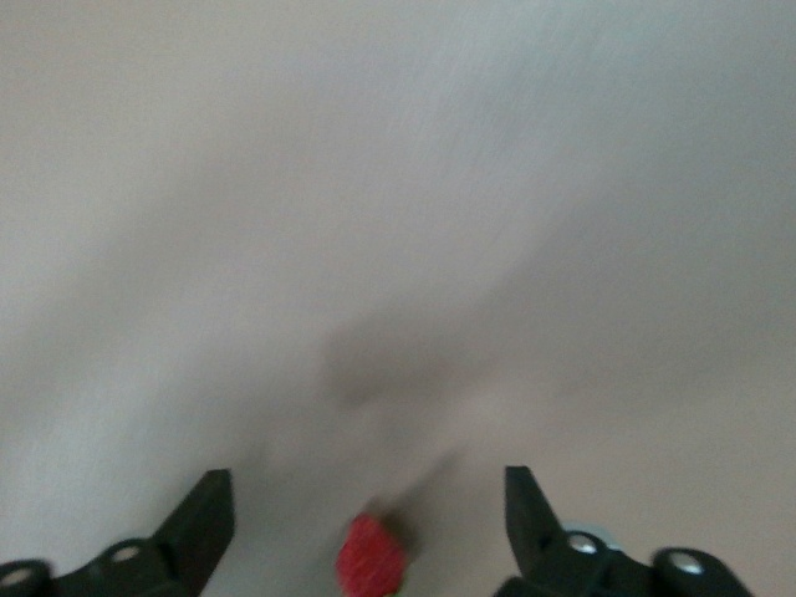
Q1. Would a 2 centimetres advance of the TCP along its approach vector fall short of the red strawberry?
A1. yes

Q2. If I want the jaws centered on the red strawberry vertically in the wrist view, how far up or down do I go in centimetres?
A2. down: 5.9 centimetres

